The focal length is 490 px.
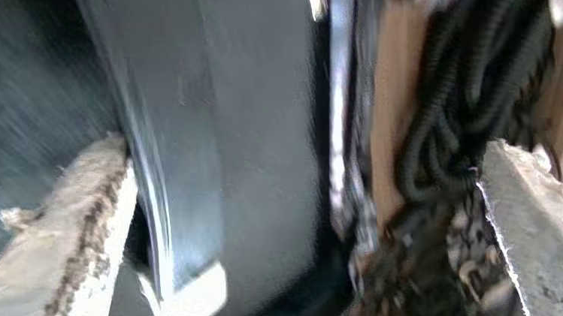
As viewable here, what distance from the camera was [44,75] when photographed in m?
0.228

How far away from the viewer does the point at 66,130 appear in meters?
0.242

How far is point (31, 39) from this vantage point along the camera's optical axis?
219 mm

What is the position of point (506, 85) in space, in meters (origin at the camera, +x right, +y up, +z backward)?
(0.240, 0.077, -0.533)

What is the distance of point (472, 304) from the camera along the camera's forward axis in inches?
30.09

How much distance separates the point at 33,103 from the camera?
0.229 metres

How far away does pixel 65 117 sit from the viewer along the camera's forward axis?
0.236 m

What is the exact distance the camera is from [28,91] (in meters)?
0.226

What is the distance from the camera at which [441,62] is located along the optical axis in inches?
19.95

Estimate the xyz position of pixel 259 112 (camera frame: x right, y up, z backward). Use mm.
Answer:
(-13, 25, -281)

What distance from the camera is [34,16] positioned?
0.712 ft
